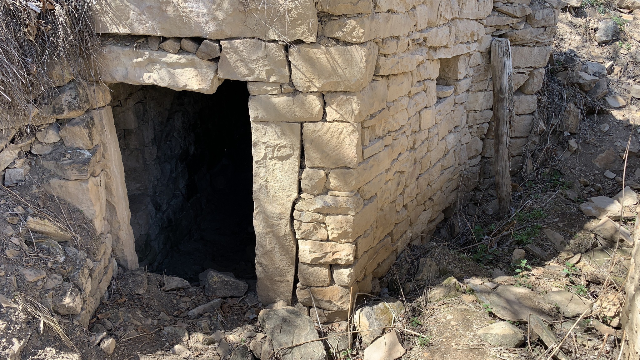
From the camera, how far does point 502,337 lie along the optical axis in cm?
298

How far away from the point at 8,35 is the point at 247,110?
4.05 metres

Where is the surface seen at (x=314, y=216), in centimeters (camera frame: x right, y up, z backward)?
(-4, -25, -318)

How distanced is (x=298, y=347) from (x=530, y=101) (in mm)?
3904

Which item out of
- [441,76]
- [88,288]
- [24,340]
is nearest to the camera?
[24,340]

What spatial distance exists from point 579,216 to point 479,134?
1348 millimetres

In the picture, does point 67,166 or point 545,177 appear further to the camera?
point 545,177

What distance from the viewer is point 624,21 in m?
6.64

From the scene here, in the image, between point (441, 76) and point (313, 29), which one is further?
point (441, 76)

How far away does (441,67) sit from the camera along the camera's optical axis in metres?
4.56

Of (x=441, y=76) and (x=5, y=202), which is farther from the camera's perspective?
(x=441, y=76)

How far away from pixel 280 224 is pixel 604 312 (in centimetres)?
221

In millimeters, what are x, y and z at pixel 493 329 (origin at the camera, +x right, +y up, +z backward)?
(1131, -976, -3064)

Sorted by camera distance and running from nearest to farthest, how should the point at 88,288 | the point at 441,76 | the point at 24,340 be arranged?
the point at 24,340, the point at 88,288, the point at 441,76

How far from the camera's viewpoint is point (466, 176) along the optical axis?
5.13 metres

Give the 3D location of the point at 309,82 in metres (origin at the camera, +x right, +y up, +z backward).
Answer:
(-0.06, 0.60, -2.88)

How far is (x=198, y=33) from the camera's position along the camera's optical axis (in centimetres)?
292

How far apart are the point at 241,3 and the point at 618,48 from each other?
5.75 meters

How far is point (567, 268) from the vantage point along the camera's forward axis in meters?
3.75

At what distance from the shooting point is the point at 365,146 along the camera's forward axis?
313 centimetres

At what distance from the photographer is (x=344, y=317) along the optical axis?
340 centimetres

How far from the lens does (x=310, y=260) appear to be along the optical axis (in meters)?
3.29

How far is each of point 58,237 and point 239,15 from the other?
1901mm
